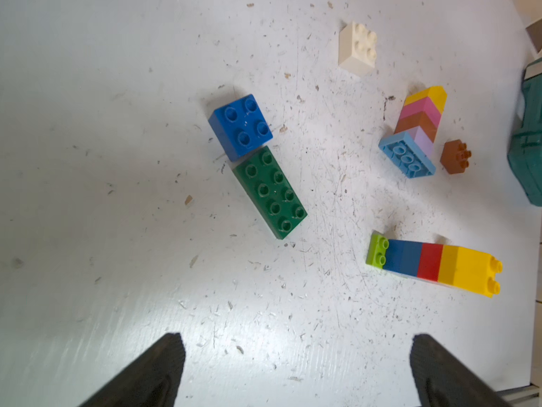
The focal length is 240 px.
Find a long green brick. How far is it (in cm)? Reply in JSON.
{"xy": [259, 174], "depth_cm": 17.8}
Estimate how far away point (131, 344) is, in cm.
14.4
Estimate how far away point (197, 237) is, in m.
0.16
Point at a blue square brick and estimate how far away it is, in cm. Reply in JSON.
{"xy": [238, 123], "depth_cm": 16.1}
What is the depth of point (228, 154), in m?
0.17
